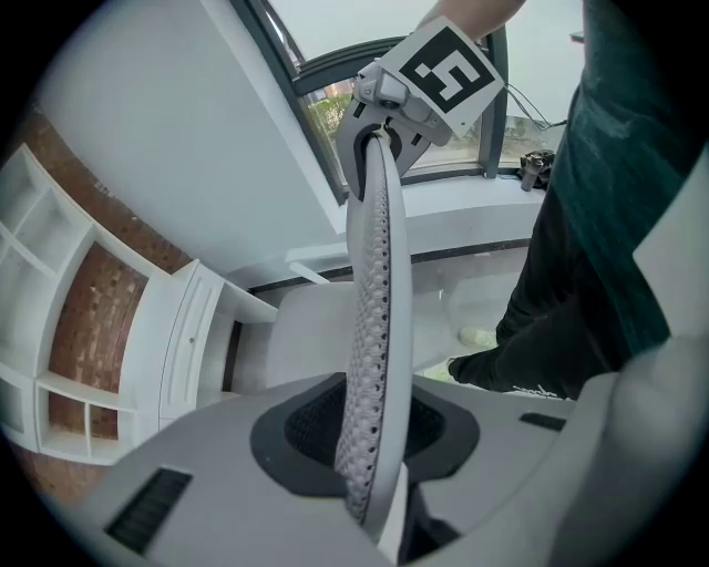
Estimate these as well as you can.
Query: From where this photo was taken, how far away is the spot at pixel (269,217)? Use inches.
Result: 29 inches
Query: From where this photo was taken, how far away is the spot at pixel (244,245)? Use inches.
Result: 35 inches
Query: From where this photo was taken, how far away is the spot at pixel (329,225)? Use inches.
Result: 31 inches
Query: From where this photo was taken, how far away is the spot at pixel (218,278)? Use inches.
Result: 24 inches
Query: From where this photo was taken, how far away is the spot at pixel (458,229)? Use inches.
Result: 31 inches
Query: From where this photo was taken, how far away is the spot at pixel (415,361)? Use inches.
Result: 32 inches
